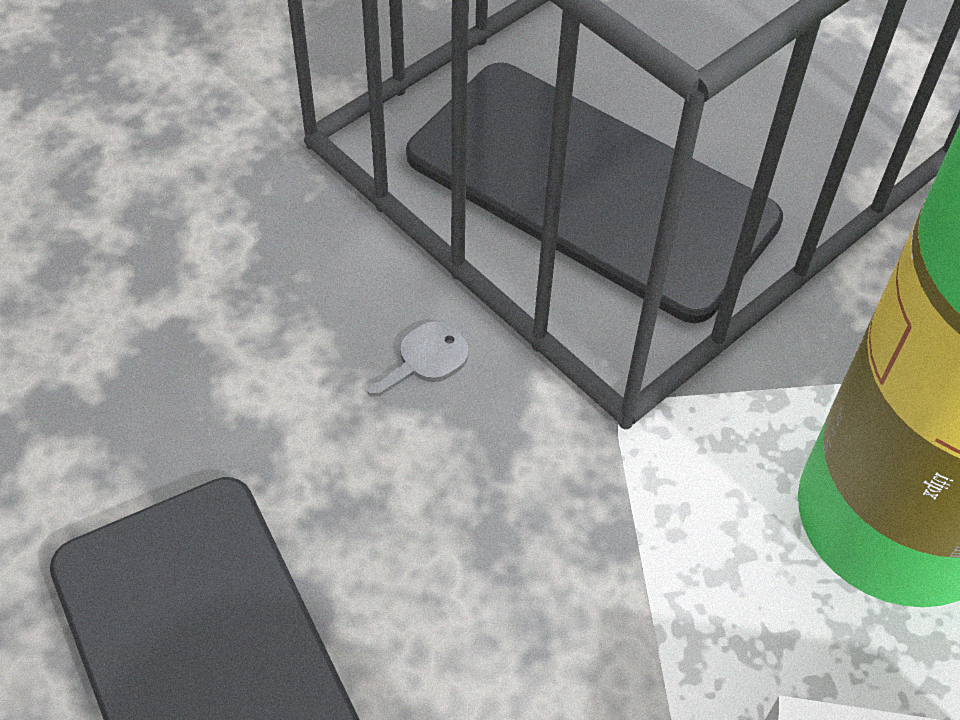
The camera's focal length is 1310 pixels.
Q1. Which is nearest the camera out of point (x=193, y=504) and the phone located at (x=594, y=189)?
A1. point (x=193, y=504)

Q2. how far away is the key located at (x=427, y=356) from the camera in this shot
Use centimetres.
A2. ~51.1 centimetres

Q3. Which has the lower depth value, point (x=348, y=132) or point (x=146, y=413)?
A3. point (x=146, y=413)

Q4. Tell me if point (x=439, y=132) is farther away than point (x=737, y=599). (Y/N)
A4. Y

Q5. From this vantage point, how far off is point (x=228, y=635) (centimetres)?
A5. ~44.0 centimetres

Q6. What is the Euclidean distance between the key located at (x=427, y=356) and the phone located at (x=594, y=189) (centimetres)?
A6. ~10.8 centimetres

